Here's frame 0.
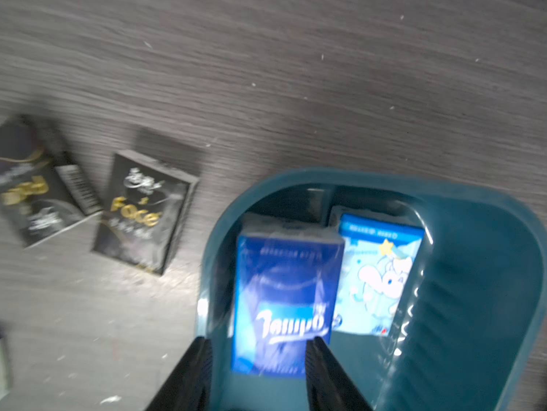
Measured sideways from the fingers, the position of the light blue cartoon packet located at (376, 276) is 6.7 centimetres to the right.
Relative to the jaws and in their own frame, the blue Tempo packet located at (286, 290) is 1.0 centimetres to the right, 0.1 centimetres up and 2.8 centimetres forward.
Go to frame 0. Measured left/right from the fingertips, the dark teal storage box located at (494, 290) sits 12.5 centimetres to the right.
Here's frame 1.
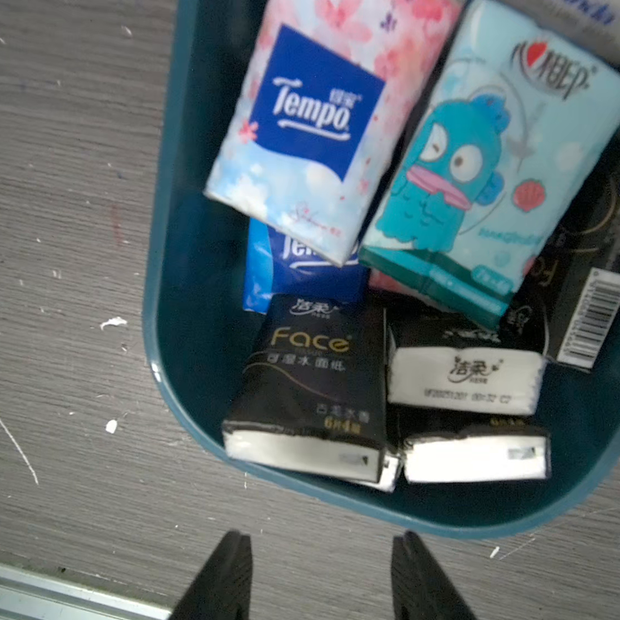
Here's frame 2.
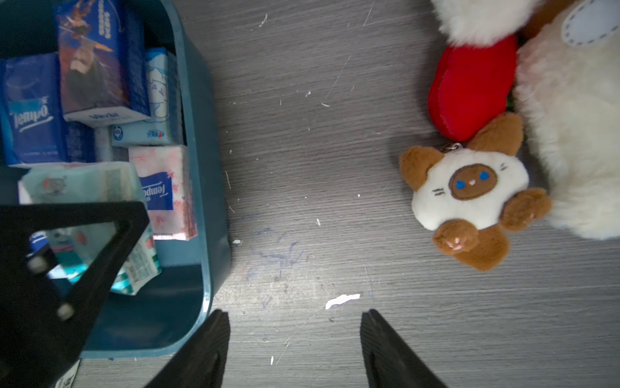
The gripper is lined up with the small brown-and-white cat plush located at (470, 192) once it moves 11.9 centimetres to the right and 2.1 centimetres up.
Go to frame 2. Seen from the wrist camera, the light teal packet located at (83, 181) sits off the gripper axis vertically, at 3.9 centimetres up.
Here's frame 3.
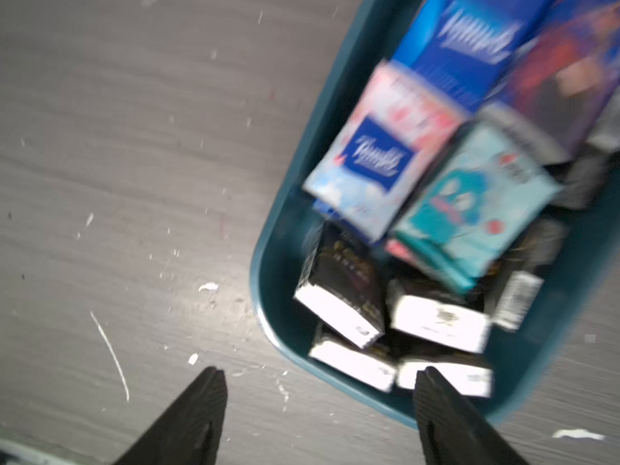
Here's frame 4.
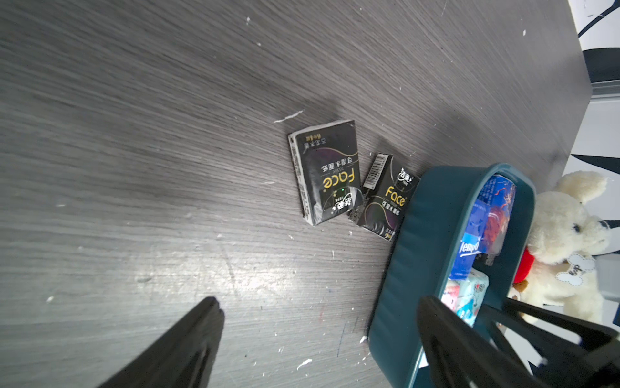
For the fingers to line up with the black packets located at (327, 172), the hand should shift 0.9 centimetres to the right.
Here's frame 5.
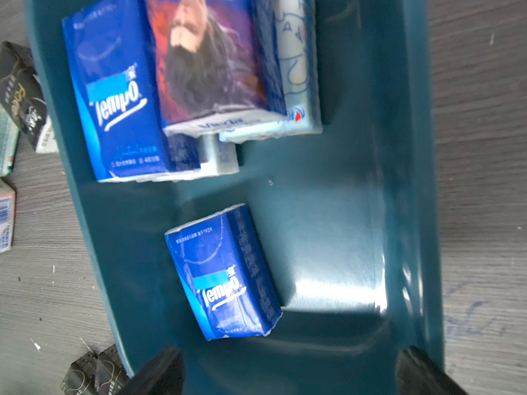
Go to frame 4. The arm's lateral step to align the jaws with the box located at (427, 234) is 10.3 centimetres to the right.
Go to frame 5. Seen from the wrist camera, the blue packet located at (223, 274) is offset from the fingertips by 4.4 centimetres to the left.
